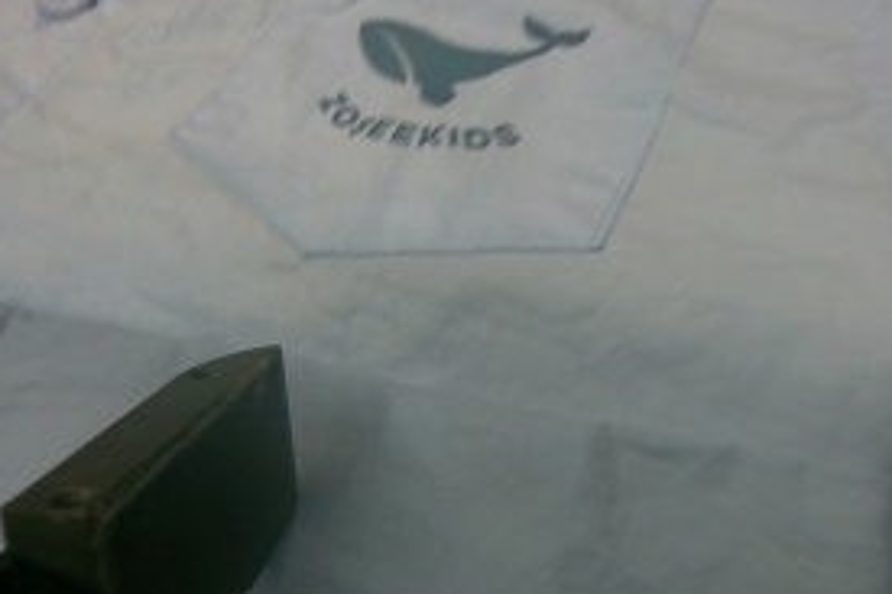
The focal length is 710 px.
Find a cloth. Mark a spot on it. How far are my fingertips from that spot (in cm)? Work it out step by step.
Where the fingertips would meet: at (606, 368), depth ≈ 11.2 cm
Cloth: at (429, 124), depth ≈ 13.4 cm
Forward = object depth − fingertip depth = 13.4 − 11.2 = 2.2 cm
Right of the fingertips ≈ -3.2 cm
Down from the fingertips ≈ -4.5 cm
Straight-line distance = √(forward² + right² + down²) = √(2.2² + (-3.2)² + (-4.5)²) = 5.9 cm
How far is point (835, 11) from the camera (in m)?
0.149
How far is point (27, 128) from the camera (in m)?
0.134
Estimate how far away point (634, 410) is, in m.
0.106
